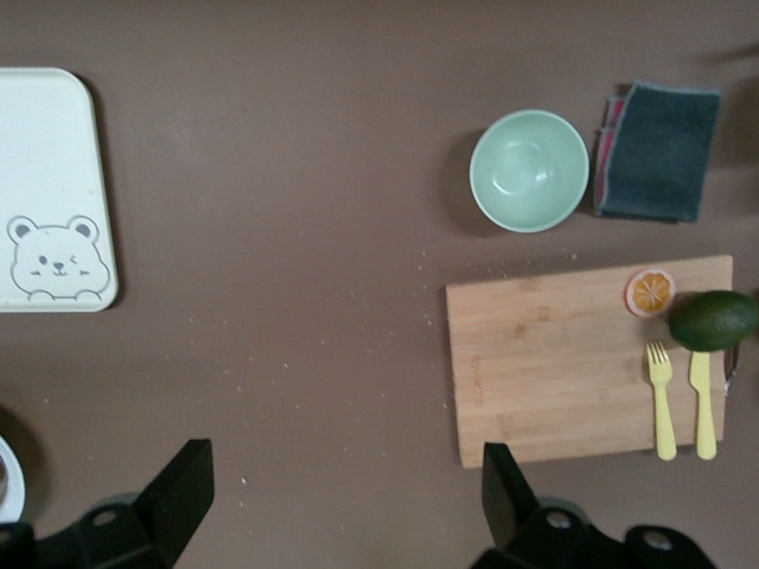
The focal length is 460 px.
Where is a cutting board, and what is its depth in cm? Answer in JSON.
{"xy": [552, 384], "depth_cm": 55.1}
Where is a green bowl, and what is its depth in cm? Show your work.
Position in the image: (530, 165)
Opposite edges: (529, 110), (529, 231)
Apparent size = 231 - 110 = 121 px
True size: about 12.0 cm
Distance from the camera = focal length * true size / apparent size = 460 * 12.0 / 121 = 45.6 cm
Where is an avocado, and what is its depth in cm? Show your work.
Position in the image: (709, 320)
Opposite edges: (713, 291), (713, 350)
Apparent size = 350 - 291 = 59 px
True size: about 6.3 cm
Distance from the camera = focal length * true size / apparent size = 460 * 6.3 / 59 = 49.1 cm
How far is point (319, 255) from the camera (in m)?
0.533
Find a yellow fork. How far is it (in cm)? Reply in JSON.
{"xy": [659, 368], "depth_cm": 53.5}
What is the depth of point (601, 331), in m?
0.535
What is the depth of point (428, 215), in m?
0.522
